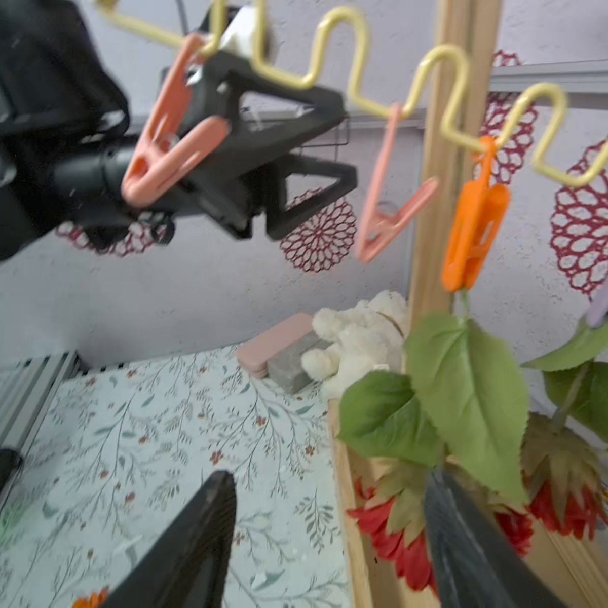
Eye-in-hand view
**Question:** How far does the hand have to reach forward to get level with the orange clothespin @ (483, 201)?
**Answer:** ~4.6 inches

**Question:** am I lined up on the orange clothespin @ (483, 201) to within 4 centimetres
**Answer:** no

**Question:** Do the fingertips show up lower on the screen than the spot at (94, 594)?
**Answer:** no

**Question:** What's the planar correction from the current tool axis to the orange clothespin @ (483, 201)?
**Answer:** right: 3.1 inches / up: 2.0 inches

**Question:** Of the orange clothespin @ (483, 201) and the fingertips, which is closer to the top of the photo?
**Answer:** the orange clothespin @ (483, 201)

